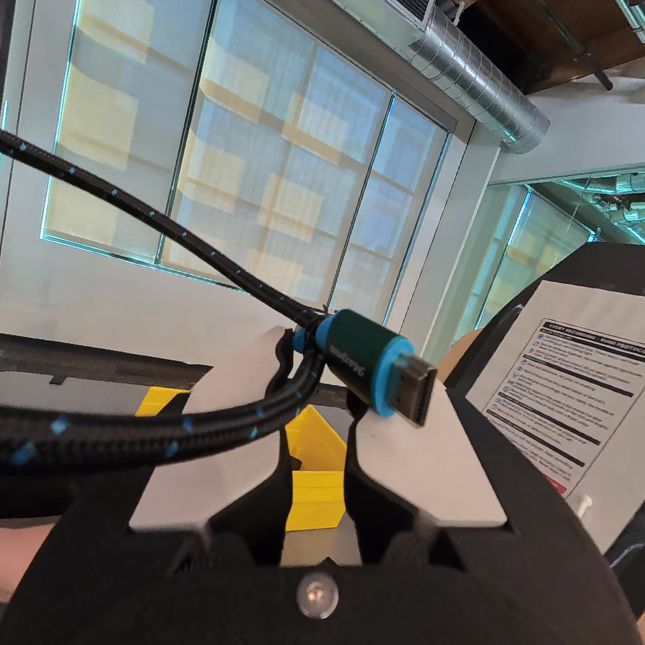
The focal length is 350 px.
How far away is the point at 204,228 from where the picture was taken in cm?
285.5

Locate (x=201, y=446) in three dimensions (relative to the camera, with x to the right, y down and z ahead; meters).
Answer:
(-0.021, 0.022, 0.059)

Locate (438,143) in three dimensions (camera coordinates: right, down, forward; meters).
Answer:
(1.150, -1.743, 3.633)

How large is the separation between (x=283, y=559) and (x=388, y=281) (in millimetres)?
3515

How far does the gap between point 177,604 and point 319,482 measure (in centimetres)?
43.1

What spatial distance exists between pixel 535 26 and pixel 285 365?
409.8cm

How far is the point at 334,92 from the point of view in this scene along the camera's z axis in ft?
10.09

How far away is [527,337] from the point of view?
0.45 m

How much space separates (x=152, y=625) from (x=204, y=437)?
0.03 metres

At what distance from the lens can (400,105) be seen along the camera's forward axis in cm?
335.2

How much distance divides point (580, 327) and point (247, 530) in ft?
1.52

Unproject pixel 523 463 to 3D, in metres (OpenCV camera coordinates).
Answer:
(0.043, 0.030, 0.073)

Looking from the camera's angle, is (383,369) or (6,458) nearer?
(6,458)

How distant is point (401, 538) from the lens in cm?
5.8

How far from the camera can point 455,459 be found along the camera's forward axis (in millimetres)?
73

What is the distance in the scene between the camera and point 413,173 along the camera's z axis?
358.6 cm

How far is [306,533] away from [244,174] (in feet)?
9.49

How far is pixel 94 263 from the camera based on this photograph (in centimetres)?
252.7

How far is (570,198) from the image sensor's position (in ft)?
14.50
